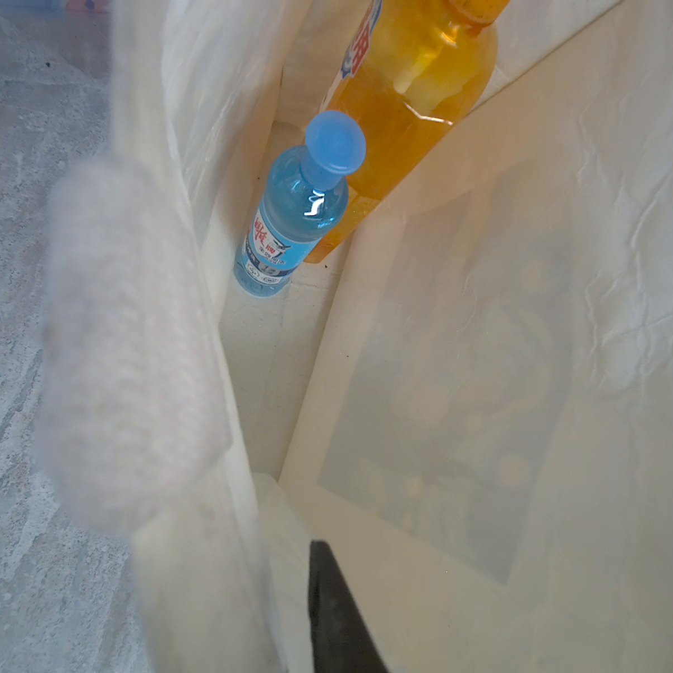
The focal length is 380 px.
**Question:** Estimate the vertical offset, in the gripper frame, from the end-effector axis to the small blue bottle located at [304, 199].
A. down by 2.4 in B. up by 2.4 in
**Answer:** B. up by 2.4 in

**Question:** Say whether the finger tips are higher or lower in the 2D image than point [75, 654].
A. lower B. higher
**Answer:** B. higher

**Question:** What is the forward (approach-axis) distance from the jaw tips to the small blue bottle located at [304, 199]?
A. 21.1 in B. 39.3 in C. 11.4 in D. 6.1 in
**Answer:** D. 6.1 in

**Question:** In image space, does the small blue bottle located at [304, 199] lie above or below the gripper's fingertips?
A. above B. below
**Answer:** A. above

